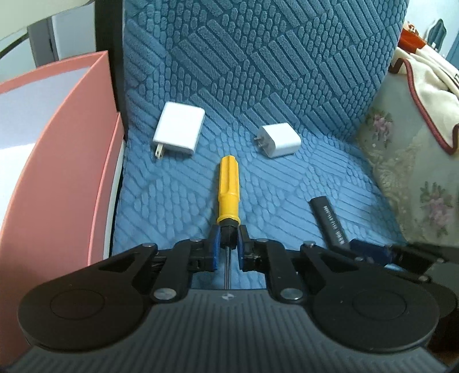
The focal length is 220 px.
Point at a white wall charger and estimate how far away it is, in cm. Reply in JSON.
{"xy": [278, 140], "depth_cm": 25.9}
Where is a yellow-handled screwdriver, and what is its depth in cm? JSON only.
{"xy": [228, 220], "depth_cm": 16.3}
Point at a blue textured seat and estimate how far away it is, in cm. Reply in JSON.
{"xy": [306, 64], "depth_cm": 22.5}
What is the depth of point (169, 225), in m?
0.193
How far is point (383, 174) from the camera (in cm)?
27.1
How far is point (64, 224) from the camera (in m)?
0.103
